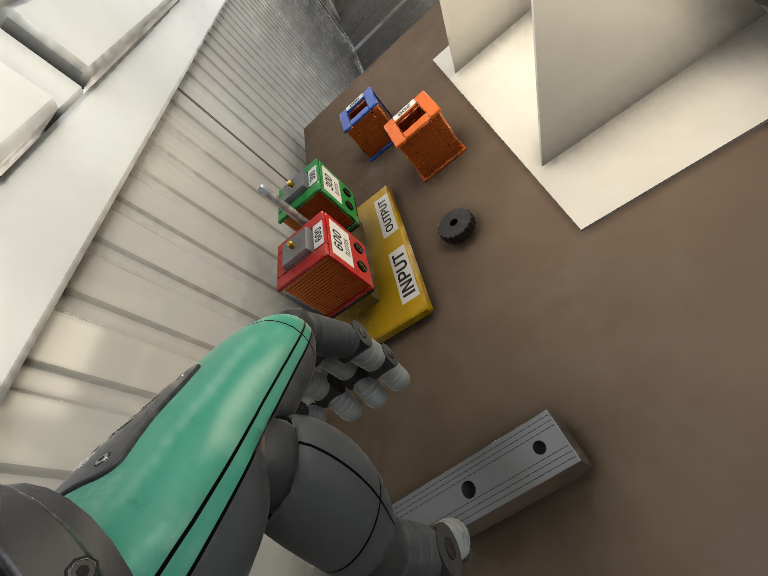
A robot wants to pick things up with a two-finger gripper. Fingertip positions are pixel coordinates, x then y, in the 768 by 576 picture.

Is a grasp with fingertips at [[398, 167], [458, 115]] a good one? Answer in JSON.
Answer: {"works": true}

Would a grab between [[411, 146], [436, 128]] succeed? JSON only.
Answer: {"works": false, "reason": "too_narrow"}

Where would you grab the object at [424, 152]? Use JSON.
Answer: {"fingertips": [[397, 161], [453, 113]]}

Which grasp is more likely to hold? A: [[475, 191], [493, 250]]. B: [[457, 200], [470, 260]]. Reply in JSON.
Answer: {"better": "B", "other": "slips"}

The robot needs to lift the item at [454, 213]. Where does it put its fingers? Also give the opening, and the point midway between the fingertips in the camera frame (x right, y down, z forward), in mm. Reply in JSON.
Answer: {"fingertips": [[436, 249], [485, 209]], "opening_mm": 58, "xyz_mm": [73, -55, 354]}

